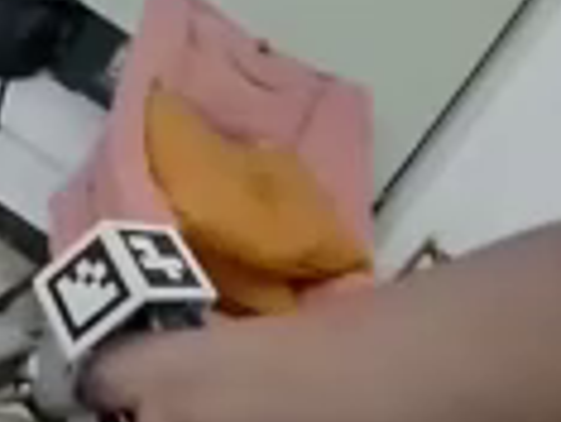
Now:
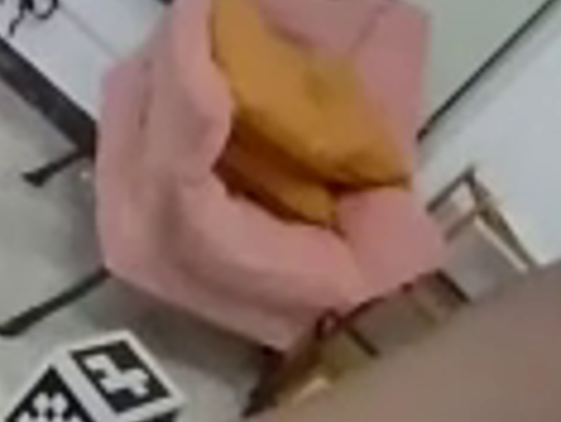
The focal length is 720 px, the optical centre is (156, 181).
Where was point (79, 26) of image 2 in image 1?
[21, 144]
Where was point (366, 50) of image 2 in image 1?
[309, 136]
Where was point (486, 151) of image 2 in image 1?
[444, 217]
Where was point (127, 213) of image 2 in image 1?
hidden
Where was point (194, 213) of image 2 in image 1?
hidden
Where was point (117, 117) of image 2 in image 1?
[68, 242]
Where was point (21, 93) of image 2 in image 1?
out of view
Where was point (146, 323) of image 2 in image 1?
out of view
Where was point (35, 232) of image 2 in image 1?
hidden
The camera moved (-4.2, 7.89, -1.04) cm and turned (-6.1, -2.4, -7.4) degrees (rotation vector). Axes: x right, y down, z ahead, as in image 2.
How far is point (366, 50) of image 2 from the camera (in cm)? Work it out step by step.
In image 1: (309, 136)
Lens distortion: too large to triangulate
Depth by eye ≈ 166.5 cm
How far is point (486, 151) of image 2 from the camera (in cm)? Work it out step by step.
In image 1: (444, 217)
Lens distortion: too large to triangulate
Depth by eye ≈ 167.3 cm
